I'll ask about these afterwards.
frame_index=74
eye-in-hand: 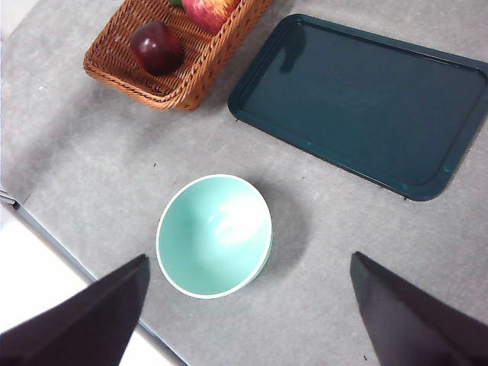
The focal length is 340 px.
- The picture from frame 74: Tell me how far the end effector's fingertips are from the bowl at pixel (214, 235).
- Measured at the fingertips, my distance to the bowl at pixel (214, 235) is 269 mm.
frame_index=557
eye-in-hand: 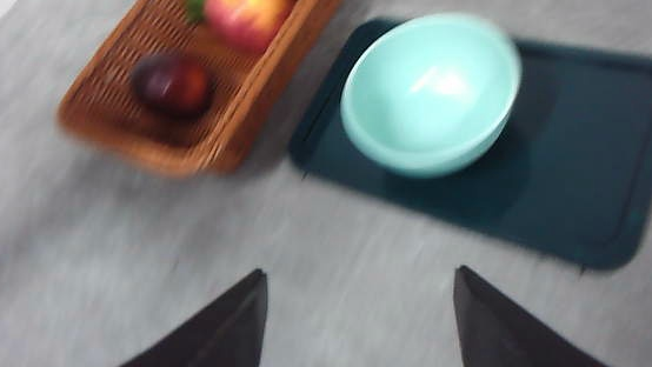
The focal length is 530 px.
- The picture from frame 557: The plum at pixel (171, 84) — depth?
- Seen from the camera, the plum at pixel (171, 84) lies at a depth of 457 mm.
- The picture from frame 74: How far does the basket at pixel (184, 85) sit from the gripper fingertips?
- The Euclidean distance from the gripper fingertips to the basket at pixel (184, 85) is 322 mm.
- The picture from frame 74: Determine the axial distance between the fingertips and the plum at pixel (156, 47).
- Only counting the approach direction, the plum at pixel (156, 47) is forward of the fingertip plane by 376 mm.
